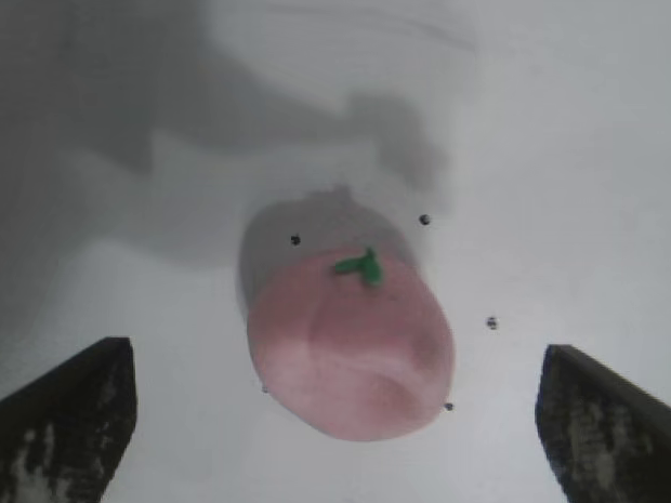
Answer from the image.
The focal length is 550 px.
| more distant: point (15,136) or point (444,378) | point (15,136) |
| range to point (497,414) | 198 mm |
| point (252,389) depth estimate | 201 mm |
| viewer distance to point (367,467) | 202 mm |
| point (367,467) → point (579,21) length | 171 mm |
